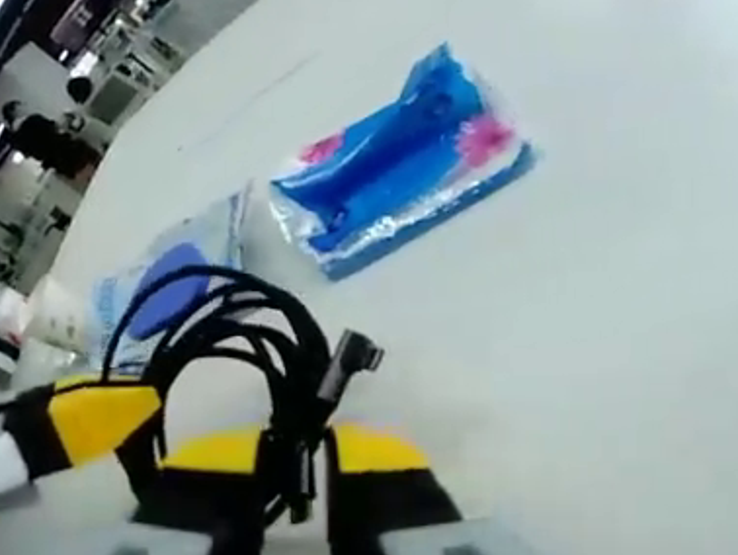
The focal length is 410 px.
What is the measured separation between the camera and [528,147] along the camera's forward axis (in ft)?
0.60

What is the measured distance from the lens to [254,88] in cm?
45.4

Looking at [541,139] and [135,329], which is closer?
[541,139]

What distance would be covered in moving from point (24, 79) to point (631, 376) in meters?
6.17

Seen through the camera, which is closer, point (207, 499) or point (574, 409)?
point (207, 499)

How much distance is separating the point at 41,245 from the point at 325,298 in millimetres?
5258

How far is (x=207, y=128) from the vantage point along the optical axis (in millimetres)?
481

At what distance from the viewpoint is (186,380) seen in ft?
0.82

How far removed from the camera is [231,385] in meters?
0.22

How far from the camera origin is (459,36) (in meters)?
0.27

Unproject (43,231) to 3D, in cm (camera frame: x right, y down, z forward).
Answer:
(-384.7, -50.0, 374.2)

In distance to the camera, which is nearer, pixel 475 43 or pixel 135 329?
pixel 475 43

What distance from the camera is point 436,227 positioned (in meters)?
0.20

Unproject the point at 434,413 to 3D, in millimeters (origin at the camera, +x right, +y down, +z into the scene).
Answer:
(27, 54, 156)

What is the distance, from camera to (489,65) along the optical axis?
0.23 metres

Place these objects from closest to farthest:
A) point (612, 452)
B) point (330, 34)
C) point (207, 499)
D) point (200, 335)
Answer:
point (207, 499)
point (612, 452)
point (200, 335)
point (330, 34)

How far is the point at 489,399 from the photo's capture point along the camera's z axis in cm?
14.7

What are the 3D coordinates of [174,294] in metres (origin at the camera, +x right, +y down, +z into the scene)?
(-0.148, 0.014, 0.290)

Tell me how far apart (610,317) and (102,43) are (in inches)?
160.20

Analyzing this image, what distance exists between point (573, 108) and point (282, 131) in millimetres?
253

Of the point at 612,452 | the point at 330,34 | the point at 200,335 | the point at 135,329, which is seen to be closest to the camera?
the point at 612,452

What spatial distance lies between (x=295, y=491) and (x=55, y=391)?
0.10m

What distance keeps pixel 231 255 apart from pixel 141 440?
5.57 inches
